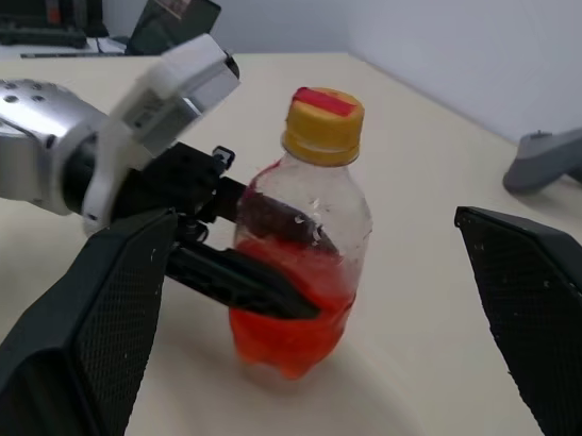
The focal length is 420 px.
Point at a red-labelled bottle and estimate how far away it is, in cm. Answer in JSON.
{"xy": [304, 220], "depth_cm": 17.3}
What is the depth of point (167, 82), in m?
0.153
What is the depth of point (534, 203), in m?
0.497
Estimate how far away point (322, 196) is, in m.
0.171
